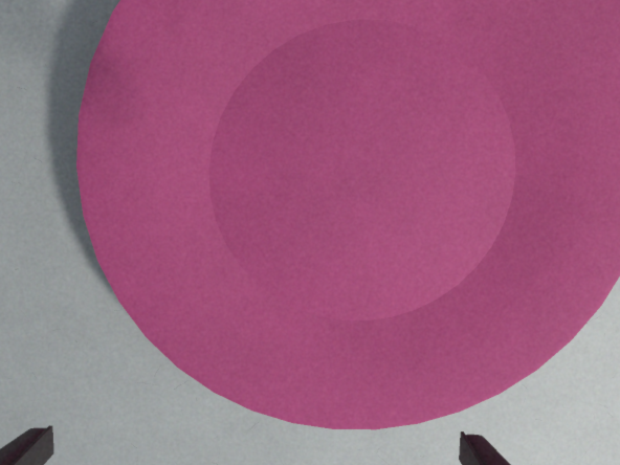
sensor-to-plate seen at (362, 182) distance: 23.3 centimetres.
point (177, 180) range from camera: 22.7 centimetres.
line length point (407, 118) to the plate seen at (362, 182): 3.6 centimetres.
proximity winner point (315, 386) vs point (339, 63): Point (339, 63).
